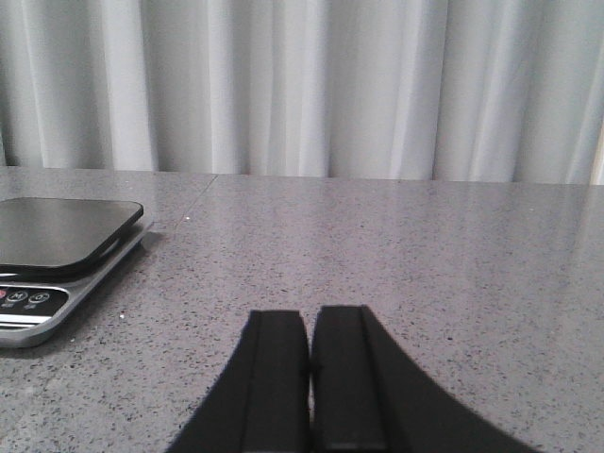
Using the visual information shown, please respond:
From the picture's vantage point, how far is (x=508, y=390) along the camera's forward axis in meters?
0.265

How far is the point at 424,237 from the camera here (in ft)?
1.589

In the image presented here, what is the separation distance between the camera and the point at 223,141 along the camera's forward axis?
72.2 cm

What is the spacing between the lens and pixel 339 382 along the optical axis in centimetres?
8.0

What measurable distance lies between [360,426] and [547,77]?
73.7cm

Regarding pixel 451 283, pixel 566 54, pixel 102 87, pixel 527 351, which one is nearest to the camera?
pixel 527 351

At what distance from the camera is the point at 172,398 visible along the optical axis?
0.252 meters

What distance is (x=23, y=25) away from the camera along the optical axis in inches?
26.52

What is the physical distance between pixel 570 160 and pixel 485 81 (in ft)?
0.599

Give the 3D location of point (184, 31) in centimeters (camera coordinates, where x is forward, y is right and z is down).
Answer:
(68.2, -16.7, -26.8)

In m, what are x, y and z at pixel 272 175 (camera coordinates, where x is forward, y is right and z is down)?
(0.750, -0.044, -0.065)

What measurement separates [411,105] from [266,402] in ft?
2.177

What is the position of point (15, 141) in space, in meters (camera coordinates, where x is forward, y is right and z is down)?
(0.755, -0.457, -0.120)

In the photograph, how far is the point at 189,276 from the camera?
389 mm

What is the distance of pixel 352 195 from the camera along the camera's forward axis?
62.6cm

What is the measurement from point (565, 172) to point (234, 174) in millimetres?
512

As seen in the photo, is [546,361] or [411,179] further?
[411,179]

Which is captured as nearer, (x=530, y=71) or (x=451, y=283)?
(x=451, y=283)

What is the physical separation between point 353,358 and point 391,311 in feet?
0.866

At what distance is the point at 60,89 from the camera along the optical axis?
704 mm

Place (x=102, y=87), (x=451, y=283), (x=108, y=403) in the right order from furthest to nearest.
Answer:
(x=102, y=87) → (x=451, y=283) → (x=108, y=403)

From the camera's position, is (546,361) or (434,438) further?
(546,361)

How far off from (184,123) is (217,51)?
12.9cm
